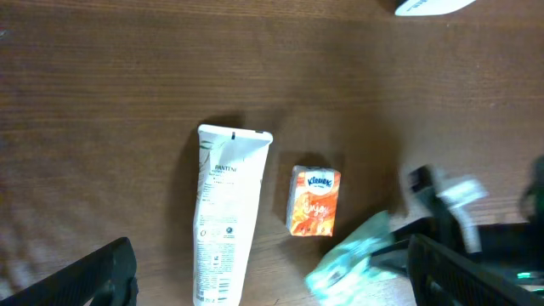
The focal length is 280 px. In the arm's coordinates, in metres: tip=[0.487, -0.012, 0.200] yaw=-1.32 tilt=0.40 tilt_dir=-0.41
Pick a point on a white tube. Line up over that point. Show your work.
White tube: pixel (233, 147)
Where the gripper would land: (224, 163)
Gap right in the image ≈ 0.009 m
Gap up in the image ≈ 0.014 m
Image right, in the arm's axes = (cos(yaw), sin(yaw)) = (cos(-1.32), sin(-1.32)) = (0.248, -0.969)
Image up, in the arm's axes = (-sin(yaw), cos(yaw)) = (0.969, 0.248)
Move = gap right × image right + gap up × image up = 0.009 × (0.248, -0.969) + 0.014 × (0.969, 0.248) = (0.016, -0.005) m
Target = tip + move = (0.487, -0.012) + (0.016, -0.005) = (0.503, -0.017) m
Length of the move = √(0.016² + (-0.005)²) = 0.017 m
Lined up already (within 0.02 m)? 0.017 < 0.02, so yes
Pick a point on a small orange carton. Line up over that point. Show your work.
Small orange carton: pixel (314, 181)
Where the gripper would land: (224, 163)
Gap right in the image ≈ 0.096 m
Gap up in the image ≈ -0.025 m
Image right, in the arm's axes = (cos(yaw), sin(yaw)) = (cos(-1.32), sin(-1.32)) = (0.248, -0.969)
Image up, in the arm's axes = (-sin(yaw), cos(yaw)) = (0.969, 0.248)
Move = gap right × image right + gap up × image up = 0.096 × (0.248, -0.969) + (-0.025) × (0.969, 0.248) = (0.000, -0.099) m
Target = tip + move = (0.487, -0.012) + (0.000, -0.099) = (0.487, -0.111) m
Length of the move = √(0.000² + (-0.099)²) = 0.099 m
Lined up already (within 0.02 m)? 0.099 ≥ 0.02, so no
